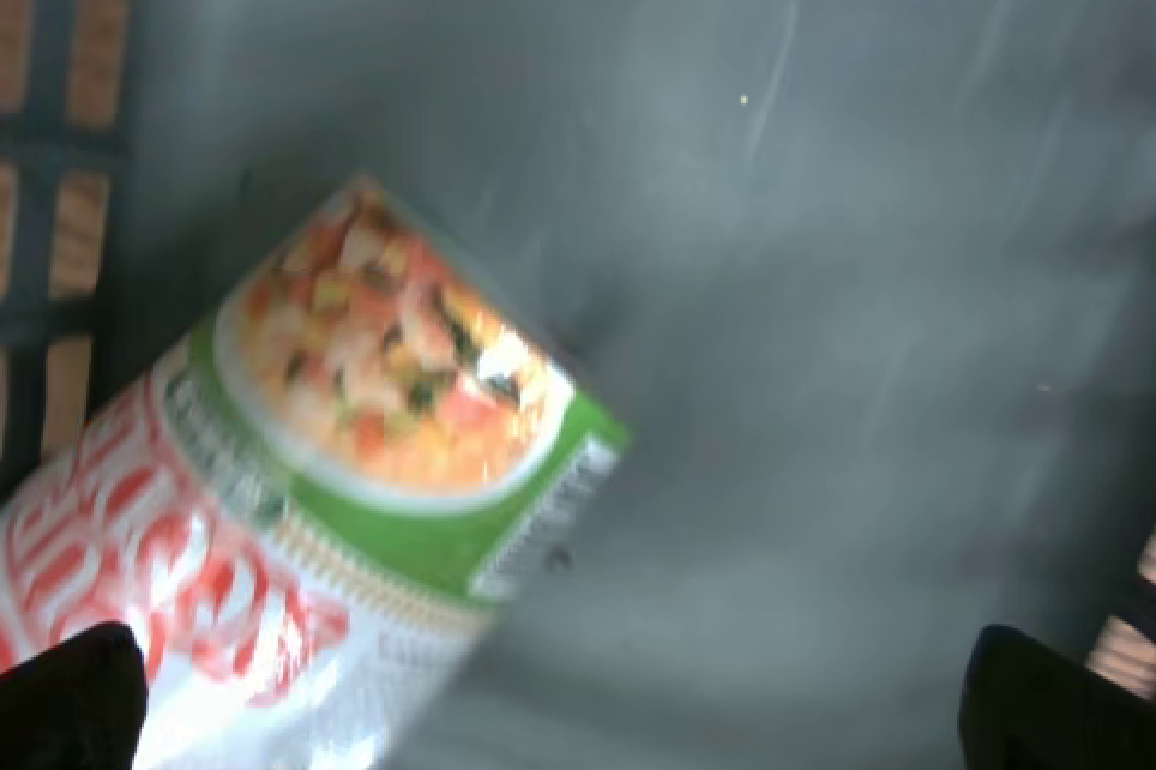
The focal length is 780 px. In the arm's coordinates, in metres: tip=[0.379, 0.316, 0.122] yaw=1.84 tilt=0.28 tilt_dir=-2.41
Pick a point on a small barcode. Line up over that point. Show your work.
Small barcode: pixel (540, 531)
Going straight down, the gripper lands at: (565, 545)
Error right in the image ≈ -0.005 m
Error up in the image ≈ 0.002 m
Image right, in the arm's axes = (cos(yaw), sin(yaw)) = (cos(1.84), sin(1.84)) = (-0.266, 0.964)
Image up, in the arm's axes = (-sin(yaw), cos(yaw)) = (-0.964, -0.266)
Move = error right * image right + error up * image up = -0.005 * (-0.266, 0.964) + 0.002 * (-0.964, -0.266) = (-0.001, -0.005) m
Goal = tip + move = (0.379, 0.316) + (-0.001, -0.005) = (0.378, 0.311) m
Length of the move = sqrt((-0.001)^2 + (-0.005)^2) = 0.005 m
Lined up before moving (within 0.02 m)? 0.005 < 0.02, so yes
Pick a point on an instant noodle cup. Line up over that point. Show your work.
Instant noodle cup: pixel (300, 509)
Going straight down, the gripper lands at: (565, 545)
Error right in the image ≈ -0.039 m
Error up in the image ≈ 0.010 m
Image right, in the arm's axes = (cos(yaw), sin(yaw)) = (cos(1.84), sin(1.84)) = (-0.266, 0.964)
Image up, in the arm's axes = (-sin(yaw), cos(yaw)) = (-0.964, -0.266)
Move = error right * image right + error up * image up = -0.039 * (-0.266, 0.964) + 0.010 * (-0.964, -0.266) = (0.001, -0.040) m
Goal = tip + move = (0.379, 0.316) + (0.001, -0.040) = (0.380, 0.276) m
Length of the move = sqrt(0.001^2 + (-0.040)^2) = 0.040 m
Lined up before moving (within 0.02 m)? 0.040 >= 0.02, so no
